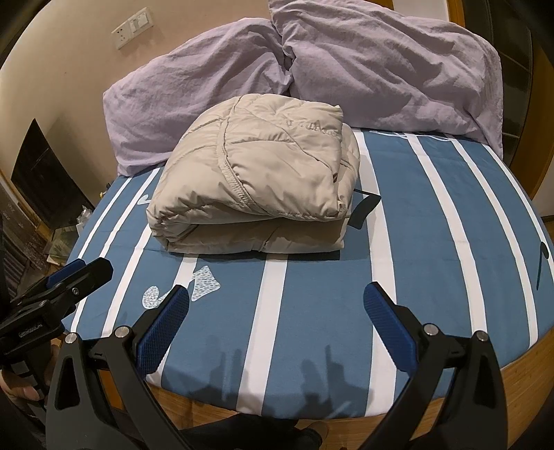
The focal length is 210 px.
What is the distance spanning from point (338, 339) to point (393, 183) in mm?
257

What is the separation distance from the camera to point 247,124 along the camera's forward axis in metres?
0.259

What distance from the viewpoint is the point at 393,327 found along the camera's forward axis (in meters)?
0.073

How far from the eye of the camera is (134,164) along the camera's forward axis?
0.524 metres

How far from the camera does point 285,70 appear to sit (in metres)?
0.426

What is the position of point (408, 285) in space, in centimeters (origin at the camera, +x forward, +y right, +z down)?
(20.7, 15.3, 7.1)

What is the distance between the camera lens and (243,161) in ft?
0.707

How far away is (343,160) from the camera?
0.239m

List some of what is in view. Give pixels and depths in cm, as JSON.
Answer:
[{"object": "dark strap", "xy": [364, 208], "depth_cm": 29.4}]

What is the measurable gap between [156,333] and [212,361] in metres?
0.171

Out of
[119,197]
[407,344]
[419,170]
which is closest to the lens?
[407,344]

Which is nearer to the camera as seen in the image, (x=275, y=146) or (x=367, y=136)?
(x=275, y=146)

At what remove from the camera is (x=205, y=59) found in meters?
0.367

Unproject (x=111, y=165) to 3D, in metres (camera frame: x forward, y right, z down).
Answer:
(0.815, -0.843, -0.299)

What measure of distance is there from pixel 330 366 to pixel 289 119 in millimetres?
293

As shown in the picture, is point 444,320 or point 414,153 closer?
point 444,320

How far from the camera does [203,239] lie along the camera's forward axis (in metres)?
0.276

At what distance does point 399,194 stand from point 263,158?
22.3cm
